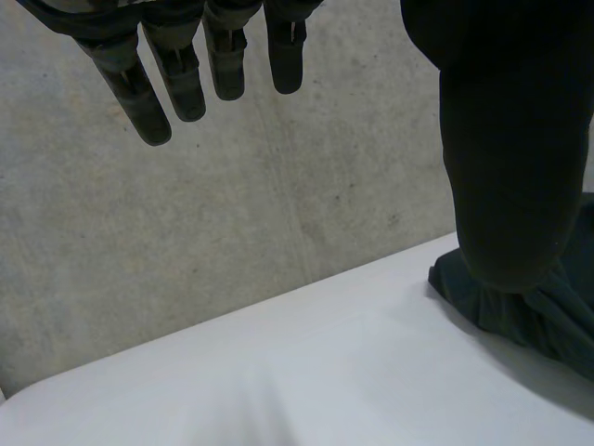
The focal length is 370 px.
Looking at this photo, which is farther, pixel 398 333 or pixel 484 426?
pixel 398 333

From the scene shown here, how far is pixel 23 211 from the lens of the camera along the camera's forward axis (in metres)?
0.598

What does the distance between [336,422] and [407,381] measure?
0.089m

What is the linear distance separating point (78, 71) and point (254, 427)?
1.984ft

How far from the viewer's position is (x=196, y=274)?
68.6 centimetres

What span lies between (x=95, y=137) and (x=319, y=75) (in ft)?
1.385

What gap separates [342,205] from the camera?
29.50 inches

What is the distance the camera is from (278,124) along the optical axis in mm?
695

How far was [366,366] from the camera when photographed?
431mm

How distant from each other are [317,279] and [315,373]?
1.043 feet

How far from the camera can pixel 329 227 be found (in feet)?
2.449

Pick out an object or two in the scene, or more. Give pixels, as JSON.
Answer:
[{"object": "shorts", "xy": [548, 317]}]

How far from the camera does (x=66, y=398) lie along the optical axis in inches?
21.50

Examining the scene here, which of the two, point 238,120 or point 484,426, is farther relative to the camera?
point 238,120

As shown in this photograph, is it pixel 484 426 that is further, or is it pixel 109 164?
pixel 109 164

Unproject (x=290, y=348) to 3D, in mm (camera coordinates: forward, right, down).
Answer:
(518, -11, 175)

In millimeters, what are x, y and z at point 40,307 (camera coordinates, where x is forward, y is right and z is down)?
(621, -443, 139)

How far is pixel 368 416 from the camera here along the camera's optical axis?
354 mm
